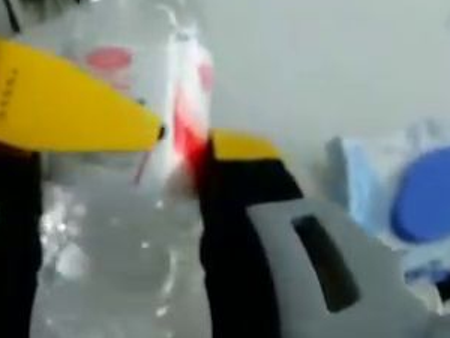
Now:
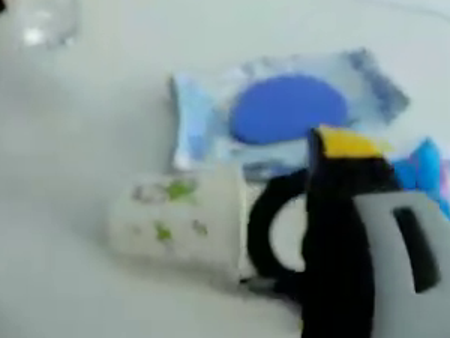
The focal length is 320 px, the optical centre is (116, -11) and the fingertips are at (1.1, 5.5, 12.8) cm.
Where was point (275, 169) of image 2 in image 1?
[431, 273]
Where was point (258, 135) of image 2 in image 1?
[423, 230]
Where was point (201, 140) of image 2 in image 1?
[363, 235]
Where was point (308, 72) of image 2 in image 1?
out of view
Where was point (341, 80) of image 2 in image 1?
out of view
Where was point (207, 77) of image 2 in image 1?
[371, 142]
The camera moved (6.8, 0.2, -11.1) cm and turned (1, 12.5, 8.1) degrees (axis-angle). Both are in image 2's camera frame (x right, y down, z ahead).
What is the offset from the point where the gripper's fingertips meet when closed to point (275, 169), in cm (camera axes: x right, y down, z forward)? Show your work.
Match in image 1: (431, 273)
Lens distortion: too large to triangulate
Depth ≈ 19.4 cm
Right of the camera ≈ 12.1 cm
Down from the camera ≈ 13.6 cm
From the fingertips = (right, down, depth) - fingertips = (12.1, 13.6, 19.4) - (1.1, 5.5, 12.8) = (11.0, 8.1, 6.6) cm
Between the fingers? no
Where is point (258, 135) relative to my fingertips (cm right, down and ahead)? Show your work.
Match in image 1: (423, 230)
Lens distortion: too large to triangulate
Depth ≈ 22.4 cm
Right of the camera ≈ 11.7 cm
Down from the camera ≈ 11.9 cm
From the fingertips = (right, down, depth) - fingertips = (11.7, 11.9, 22.4) - (1.1, 5.5, 12.8) = (10.6, 6.4, 9.6) cm
Between the fingers? no
